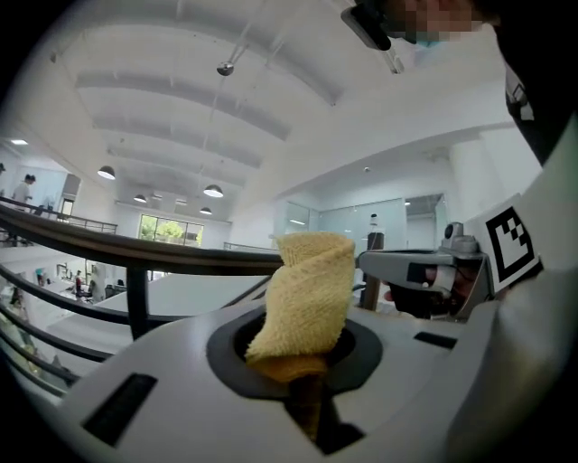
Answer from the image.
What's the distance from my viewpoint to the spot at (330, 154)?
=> Looks like 183.3cm.
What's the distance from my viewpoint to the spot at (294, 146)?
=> Looks like 264.3cm.
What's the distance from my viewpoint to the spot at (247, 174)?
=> Looks like 459.0cm.
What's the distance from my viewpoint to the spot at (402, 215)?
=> Looks like 252.4cm.
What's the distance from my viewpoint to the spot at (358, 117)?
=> Looks like 144.9cm.
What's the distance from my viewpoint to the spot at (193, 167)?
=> Looks like 384.0cm.
